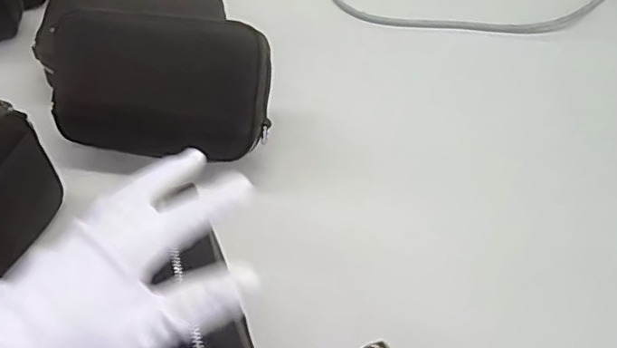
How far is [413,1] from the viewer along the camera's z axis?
70.4 cm

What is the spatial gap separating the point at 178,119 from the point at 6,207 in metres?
0.154

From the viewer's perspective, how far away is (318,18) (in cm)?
67.5

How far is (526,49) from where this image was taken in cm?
66.4

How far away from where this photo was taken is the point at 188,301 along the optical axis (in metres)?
0.271

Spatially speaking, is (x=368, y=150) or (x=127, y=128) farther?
(x=368, y=150)

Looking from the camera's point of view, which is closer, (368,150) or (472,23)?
(368,150)

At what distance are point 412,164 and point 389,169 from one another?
0.96 inches

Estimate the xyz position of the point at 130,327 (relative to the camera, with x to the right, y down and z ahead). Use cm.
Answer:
(-8.2, 7.1, 25.5)

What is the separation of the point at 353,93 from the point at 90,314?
1.359ft

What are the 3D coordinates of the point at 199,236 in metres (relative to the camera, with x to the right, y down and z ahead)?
(-0.059, 0.034, 0.300)

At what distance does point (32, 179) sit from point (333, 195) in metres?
0.277

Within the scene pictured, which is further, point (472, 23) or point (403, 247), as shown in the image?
point (472, 23)

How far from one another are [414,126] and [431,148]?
0.096 feet

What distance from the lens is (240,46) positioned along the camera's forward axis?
473 millimetres

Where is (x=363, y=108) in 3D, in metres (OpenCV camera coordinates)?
(0.056, -0.070, 0.602)

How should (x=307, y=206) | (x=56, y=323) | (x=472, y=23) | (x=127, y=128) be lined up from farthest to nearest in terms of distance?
(x=472, y=23) > (x=307, y=206) > (x=127, y=128) > (x=56, y=323)

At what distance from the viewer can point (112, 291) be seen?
0.262 meters

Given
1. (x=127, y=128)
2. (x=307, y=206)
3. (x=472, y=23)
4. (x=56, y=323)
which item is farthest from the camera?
(x=472, y=23)

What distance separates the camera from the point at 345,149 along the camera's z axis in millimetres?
577

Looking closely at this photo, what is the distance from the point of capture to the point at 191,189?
0.315 m

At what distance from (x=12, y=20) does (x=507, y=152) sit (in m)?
0.566

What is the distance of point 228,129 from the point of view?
0.485 m
